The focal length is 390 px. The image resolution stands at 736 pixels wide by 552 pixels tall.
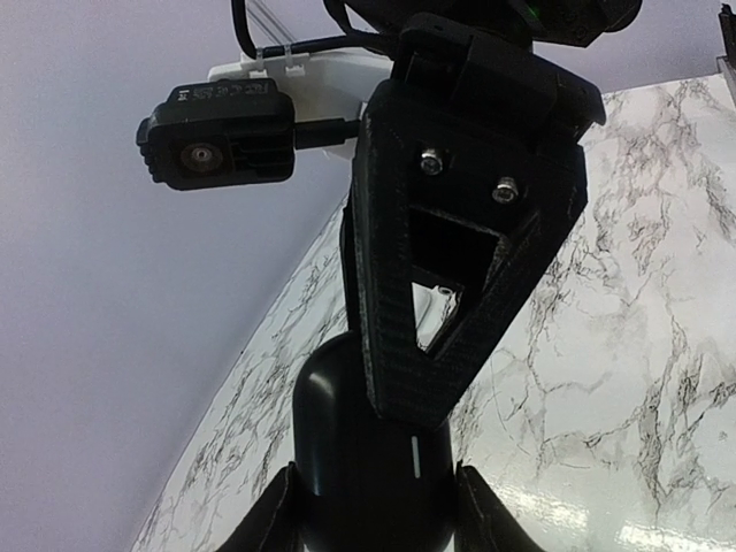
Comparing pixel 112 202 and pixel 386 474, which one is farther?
pixel 112 202

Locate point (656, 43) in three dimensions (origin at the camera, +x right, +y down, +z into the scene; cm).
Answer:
(38.9, -33.4, 36.8)

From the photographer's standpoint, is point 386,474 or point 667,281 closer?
point 386,474

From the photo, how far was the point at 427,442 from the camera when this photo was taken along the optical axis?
0.084 meters

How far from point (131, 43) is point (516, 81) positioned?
0.752 m

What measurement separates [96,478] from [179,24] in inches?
33.43

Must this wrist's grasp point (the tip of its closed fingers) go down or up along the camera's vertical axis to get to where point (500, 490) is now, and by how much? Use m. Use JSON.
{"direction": "down", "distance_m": 0.100}

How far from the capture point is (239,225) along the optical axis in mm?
684

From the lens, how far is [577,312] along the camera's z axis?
30.1 centimetres

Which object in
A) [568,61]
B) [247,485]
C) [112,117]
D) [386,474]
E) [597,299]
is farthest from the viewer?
[112,117]

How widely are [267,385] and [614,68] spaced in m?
0.694

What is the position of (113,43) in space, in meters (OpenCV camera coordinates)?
(-0.471, -0.433, 0.495)

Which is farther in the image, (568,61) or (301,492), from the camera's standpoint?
(568,61)

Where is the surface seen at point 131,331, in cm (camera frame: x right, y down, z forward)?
(-40.4, 8.0, 55.6)

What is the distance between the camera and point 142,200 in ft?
1.853

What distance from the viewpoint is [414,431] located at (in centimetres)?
8.4

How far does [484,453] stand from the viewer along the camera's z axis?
278mm

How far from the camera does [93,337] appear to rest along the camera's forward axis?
1.683ft

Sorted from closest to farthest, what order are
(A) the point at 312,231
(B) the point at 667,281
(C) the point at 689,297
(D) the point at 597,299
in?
(C) the point at 689,297 → (B) the point at 667,281 → (D) the point at 597,299 → (A) the point at 312,231

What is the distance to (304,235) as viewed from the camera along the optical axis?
0.771m

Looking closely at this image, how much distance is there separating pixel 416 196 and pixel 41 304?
649mm

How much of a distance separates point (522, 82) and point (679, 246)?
284 mm

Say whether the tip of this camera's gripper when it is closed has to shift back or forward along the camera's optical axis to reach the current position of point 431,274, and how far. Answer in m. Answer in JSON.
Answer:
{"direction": "forward", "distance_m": 0.018}

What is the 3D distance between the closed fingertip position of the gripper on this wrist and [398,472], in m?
0.018

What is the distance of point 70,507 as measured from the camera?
453 millimetres

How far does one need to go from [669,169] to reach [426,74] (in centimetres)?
36.9

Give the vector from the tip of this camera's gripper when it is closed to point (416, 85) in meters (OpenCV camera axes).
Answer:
(0.010, -0.106, 0.002)
